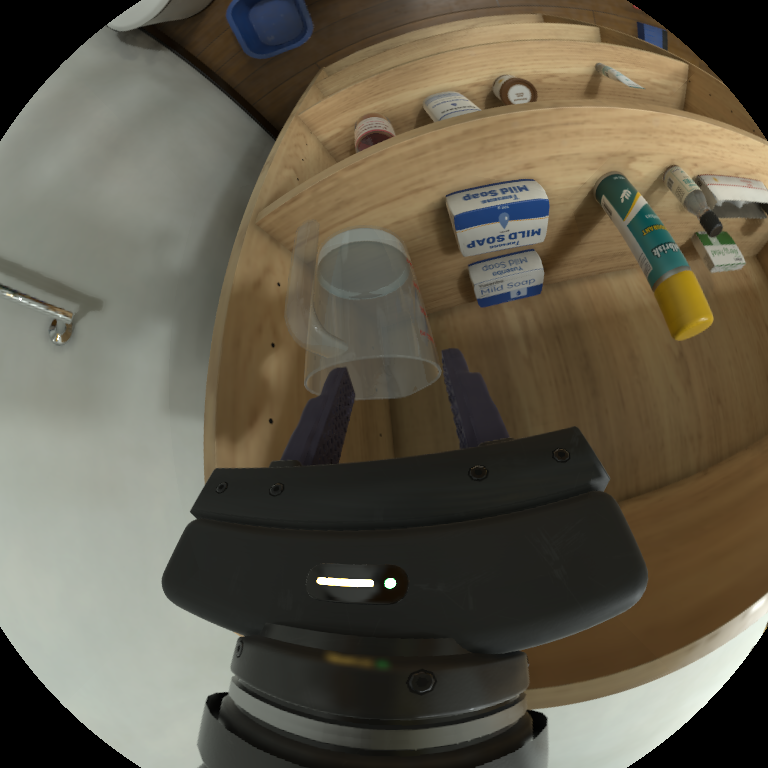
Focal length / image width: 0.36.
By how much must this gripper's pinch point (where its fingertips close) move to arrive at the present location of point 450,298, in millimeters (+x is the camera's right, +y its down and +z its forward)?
(90, -118, 224)

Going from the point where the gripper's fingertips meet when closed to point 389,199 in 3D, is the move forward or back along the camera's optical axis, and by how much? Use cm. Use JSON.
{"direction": "forward", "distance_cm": 5.3}

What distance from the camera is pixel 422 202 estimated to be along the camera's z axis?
0.211m

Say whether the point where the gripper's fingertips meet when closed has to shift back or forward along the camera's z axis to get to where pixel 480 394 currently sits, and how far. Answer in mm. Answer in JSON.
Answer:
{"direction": "back", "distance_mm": 51}

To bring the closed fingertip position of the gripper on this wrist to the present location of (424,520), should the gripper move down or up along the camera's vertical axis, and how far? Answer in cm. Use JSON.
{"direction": "down", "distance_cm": 3.3}

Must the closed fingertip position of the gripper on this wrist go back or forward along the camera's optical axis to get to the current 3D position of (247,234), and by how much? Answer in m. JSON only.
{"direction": "forward", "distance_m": 0.048}

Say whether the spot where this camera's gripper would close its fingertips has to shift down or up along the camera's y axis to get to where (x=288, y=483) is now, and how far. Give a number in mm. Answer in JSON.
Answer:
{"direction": "down", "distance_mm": 32}

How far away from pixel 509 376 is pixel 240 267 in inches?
13.33

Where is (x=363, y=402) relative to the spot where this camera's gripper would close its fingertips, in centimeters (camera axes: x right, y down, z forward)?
(-3.3, 2.9, 19.0)

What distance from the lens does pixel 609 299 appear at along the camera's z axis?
29.3 centimetres

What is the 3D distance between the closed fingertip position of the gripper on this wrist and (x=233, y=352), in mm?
119

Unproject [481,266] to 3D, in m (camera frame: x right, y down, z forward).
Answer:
(0.116, -0.140, 0.291)

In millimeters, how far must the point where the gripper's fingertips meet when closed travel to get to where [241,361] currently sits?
116

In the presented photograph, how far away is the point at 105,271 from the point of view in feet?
0.895

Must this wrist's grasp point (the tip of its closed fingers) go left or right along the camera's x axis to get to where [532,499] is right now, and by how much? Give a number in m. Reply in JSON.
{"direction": "right", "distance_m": 0.023}

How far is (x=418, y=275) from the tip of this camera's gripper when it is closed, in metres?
0.215

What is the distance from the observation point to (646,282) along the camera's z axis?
0.264m

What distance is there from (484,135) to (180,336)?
0.569 metres

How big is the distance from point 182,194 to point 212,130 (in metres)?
0.350

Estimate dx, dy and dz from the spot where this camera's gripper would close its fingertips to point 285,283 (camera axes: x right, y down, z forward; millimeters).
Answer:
(-103, -92, 91)
